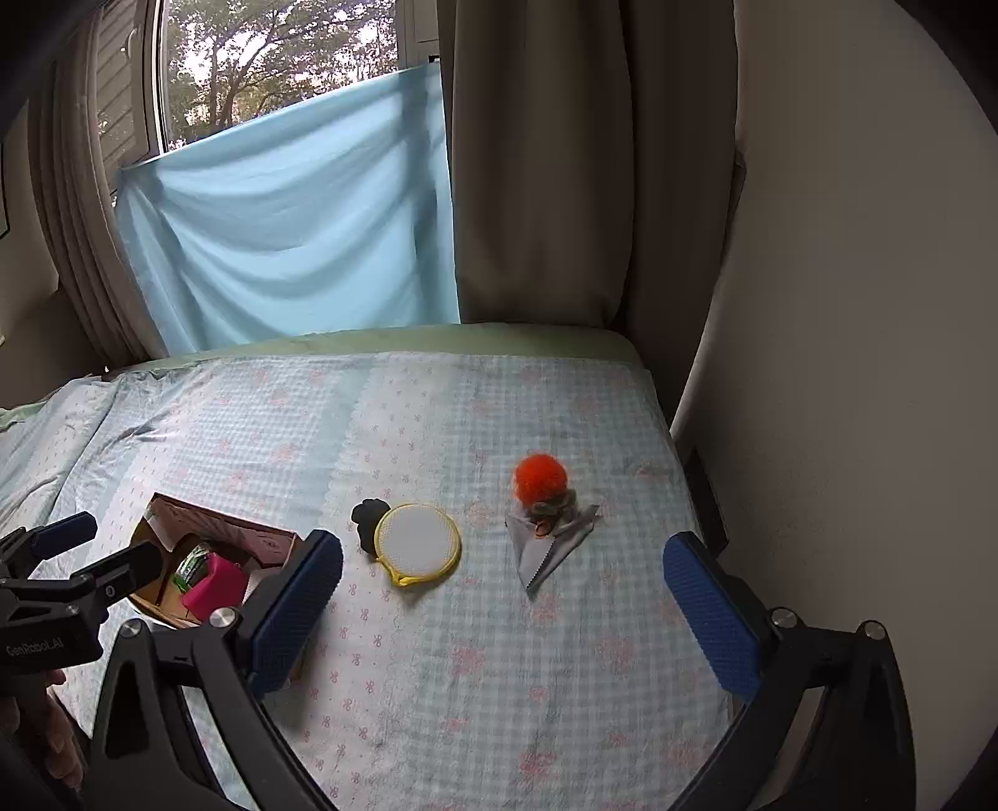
| the pompom @ (538,477) aperture needed | 7.0 centimeters |
| the pompom @ (538,477) camera range | 48.9 centimeters |
| the blue cloth @ (306,218) camera range | 85.1 centimeters |
